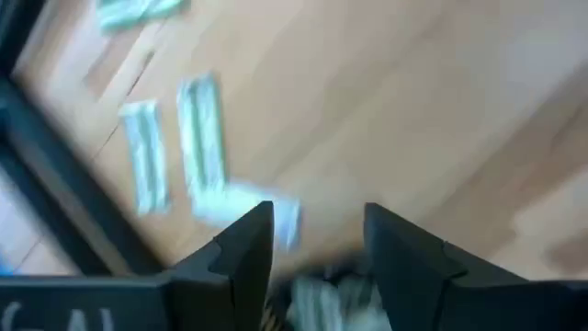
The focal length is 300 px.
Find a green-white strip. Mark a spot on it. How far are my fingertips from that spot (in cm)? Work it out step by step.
Where the fingertips would meet: at (323, 220), depth ≈ 11.0 cm
Green-white strip: at (140, 115), depth ≈ 25.5 cm
Ahead = object depth - fingertip depth = 25.5 - 11.0 = 14.5 cm
Right of the fingertips ≈ -14.5 cm
Down from the fingertips ≈ -6.4 cm
Total distance = sqrt(ahead^2 + right^2 + down^2) = sqrt(14.5^2 + (-14.5)^2 + (-6.4)^2) = 21.5 cm
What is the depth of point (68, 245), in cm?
28.4
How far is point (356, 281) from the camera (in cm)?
20.5
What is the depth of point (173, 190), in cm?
25.3
